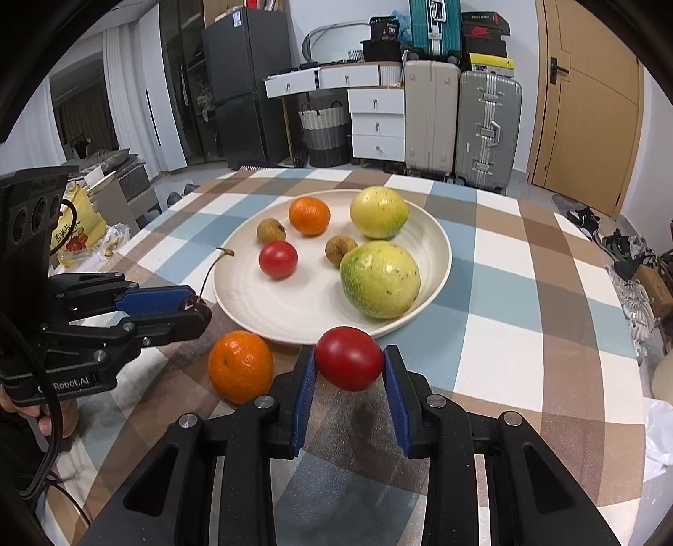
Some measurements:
Input: Which is farther away in this picture, the tomato near (349, 358) or the surface at (451, 199)?
Output: the surface at (451, 199)
Input: Which is farther away in this picture, the surface at (330, 83) or the surface at (525, 240)?
Output: the surface at (330, 83)
Input: Which is farther away in this picture, the surface at (411, 296) or the surface at (456, 98)?
Output: the surface at (456, 98)
Input: Which is farther away in this picture, the surface at (378, 85) or the surface at (404, 308)?
Output: the surface at (378, 85)
Input: If I drew a straight line from the tomato near (349, 358) to the surface at (378, 85), how long would it be?
Output: approx. 1754mm
Input: Length of the straight line joining the surface at (525, 240) and the surface at (456, 98)?
Output: approx. 1413mm
